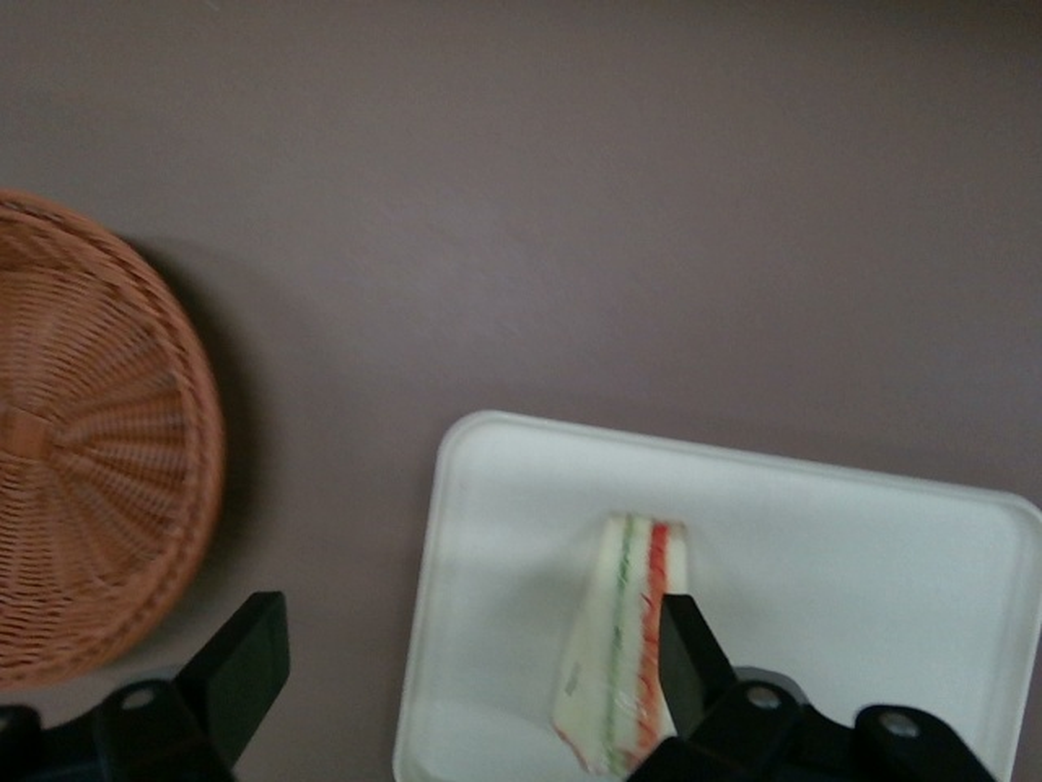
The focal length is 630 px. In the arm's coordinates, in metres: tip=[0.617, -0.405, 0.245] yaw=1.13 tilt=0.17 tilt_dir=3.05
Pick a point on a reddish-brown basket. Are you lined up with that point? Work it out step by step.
Reddish-brown basket: pixel (91, 474)
Where the gripper would land: (526, 478)
Gap right in the picture ≈ -0.278 m
Gap up in the picture ≈ 0.005 m
Picture right, in the arm's axes = (cos(yaw), sin(yaw)) = (cos(1.13), sin(1.13)) = (0.427, 0.904)
Picture up, in the arm's axes = (-sin(yaw), cos(yaw)) = (-0.904, 0.427)
Move = gap right × picture right + gap up × picture up = -0.278 × (0.427, 0.904) + 0.005 × (-0.904, 0.427) = (-0.123, -0.249) m
New position = tip + move = (0.617, -0.405) + (-0.123, -0.249) = (0.494, -0.654) m
Distance to move = √((-0.123)² + (-0.249)²) = 0.278 m
Lined up (within 0.02 m)? 0.278 ≥ 0.02, so no
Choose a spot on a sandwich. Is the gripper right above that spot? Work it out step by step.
Sandwich: pixel (621, 652)
Where the gripper would land: (526, 478)
Gap right in the picture ≈ 0.060 m
Gap up in the picture ≈ -0.112 m
Picture right, in the arm's axes = (cos(yaw), sin(yaw)) = (cos(1.13), sin(1.13)) = (0.427, 0.904)
Picture up, in the arm's axes = (-sin(yaw), cos(yaw)) = (-0.904, 0.427)
Move = gap right × picture right + gap up × picture up = 0.060 × (0.427, 0.904) + (-0.112) × (-0.904, 0.427) = (0.127, 0.006) m
New position = tip + move = (0.617, -0.405) + (0.127, 0.006) = (0.744, -0.399) m
Distance to move = √(0.127² + 0.006²) = 0.127 m
Lined up (within 0.02 m)? 0.127 ≥ 0.02, so no
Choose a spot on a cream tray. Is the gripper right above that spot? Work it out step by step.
Cream tray: pixel (847, 538)
Where the gripper would land: (526, 478)
Gap right in the picture ≈ 0.201 m
Gap up in the picture ≈ -0.039 m
Picture right, in the arm's axes = (cos(yaw), sin(yaw)) = (cos(1.13), sin(1.13)) = (0.427, 0.904)
Picture up, in the arm's axes = (-sin(yaw), cos(yaw)) = (-0.904, 0.427)
Move = gap right × picture right + gap up × picture up = 0.201 × (0.427, 0.904) + (-0.039) × (-0.904, 0.427) = (0.121, 0.165) m
New position = tip + move = (0.617, -0.405) + (0.121, 0.165) = (0.738, -0.240) m
Distance to move = √(0.121² + 0.165²) = 0.205 m
Lined up (within 0.02 m)? 0.205 ≥ 0.02, so no
